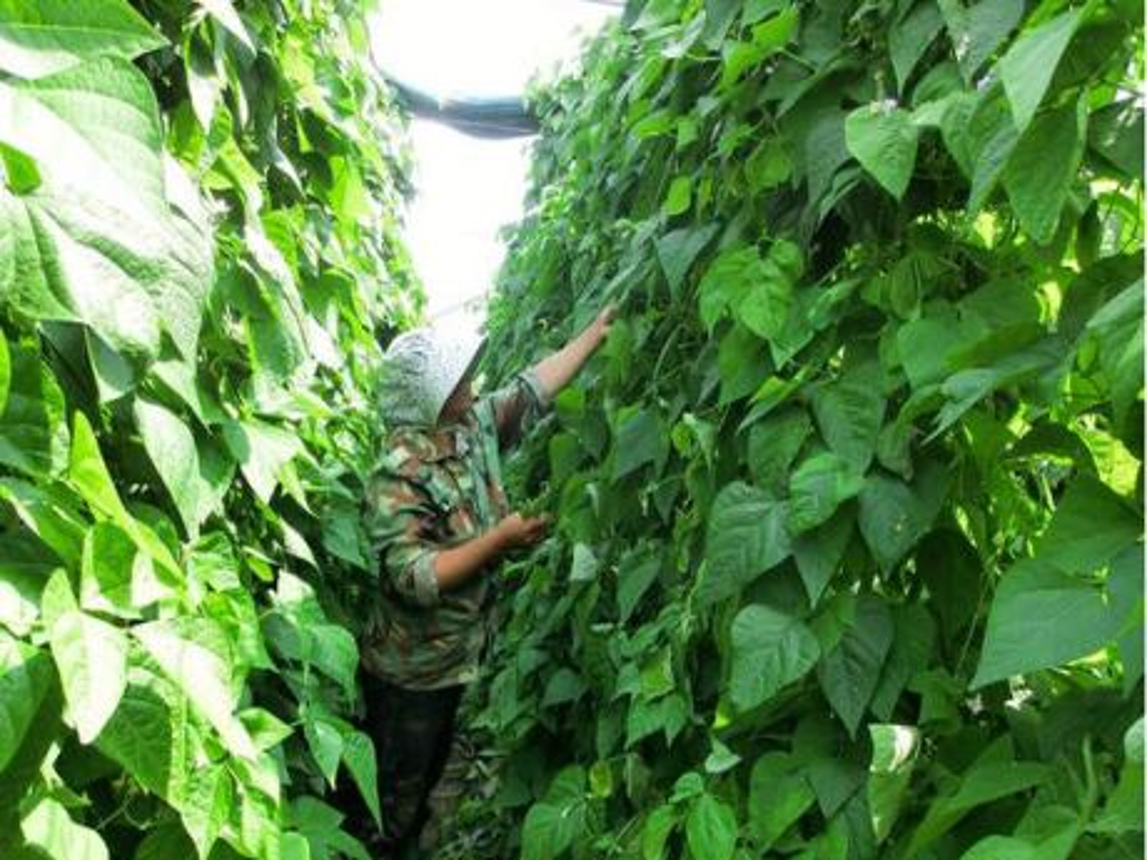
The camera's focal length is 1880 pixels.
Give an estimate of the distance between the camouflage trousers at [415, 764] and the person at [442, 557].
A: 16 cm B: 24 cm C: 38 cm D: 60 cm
D: 60 cm
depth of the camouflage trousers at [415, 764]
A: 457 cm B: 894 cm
A: 457 cm
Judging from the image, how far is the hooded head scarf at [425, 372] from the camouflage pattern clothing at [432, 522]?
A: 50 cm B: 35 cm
B: 35 cm
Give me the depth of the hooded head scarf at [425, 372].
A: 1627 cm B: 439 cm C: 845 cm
B: 439 cm
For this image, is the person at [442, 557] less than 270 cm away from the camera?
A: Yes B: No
B: No
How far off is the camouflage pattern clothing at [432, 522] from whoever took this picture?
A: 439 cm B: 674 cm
A: 439 cm
